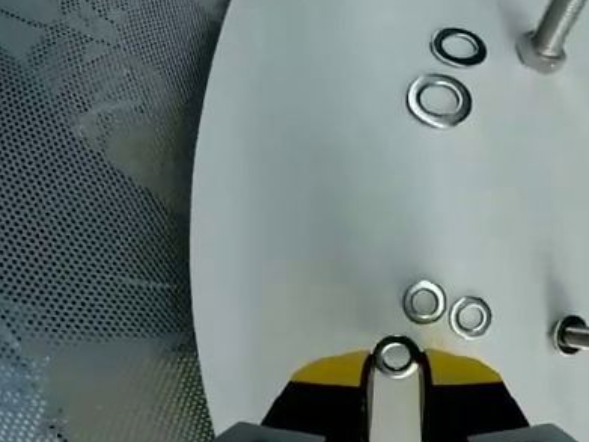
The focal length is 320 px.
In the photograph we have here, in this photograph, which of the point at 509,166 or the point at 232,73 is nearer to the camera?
the point at 509,166

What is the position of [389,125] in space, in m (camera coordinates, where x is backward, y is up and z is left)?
(-0.158, 0.050, -0.049)

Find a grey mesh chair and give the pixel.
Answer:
(59, 196)

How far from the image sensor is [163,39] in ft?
0.69

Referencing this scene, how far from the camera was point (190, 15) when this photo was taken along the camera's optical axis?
0.753ft

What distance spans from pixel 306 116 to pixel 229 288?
0.333 feet

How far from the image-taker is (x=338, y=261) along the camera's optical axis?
14.8 centimetres

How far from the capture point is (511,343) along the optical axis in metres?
0.11

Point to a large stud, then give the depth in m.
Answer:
[555, 23], 0.107 m

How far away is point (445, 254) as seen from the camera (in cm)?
13.4

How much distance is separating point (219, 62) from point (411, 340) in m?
0.21

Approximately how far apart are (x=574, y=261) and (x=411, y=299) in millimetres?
87

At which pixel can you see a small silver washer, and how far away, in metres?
[395,359], 0.123 metres

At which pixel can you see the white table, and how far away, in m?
[329,196], 0.157 m

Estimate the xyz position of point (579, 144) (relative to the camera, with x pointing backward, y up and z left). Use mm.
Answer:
(-122, 44, -156)

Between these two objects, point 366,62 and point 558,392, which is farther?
point 366,62

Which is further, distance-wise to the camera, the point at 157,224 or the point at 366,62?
the point at 157,224

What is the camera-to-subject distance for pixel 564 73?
0.13 m

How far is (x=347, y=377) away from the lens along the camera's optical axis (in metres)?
0.09

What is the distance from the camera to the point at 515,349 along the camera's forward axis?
112mm

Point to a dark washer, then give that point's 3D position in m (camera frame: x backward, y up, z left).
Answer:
(458,46), at (-0.159, 0.112, -0.096)
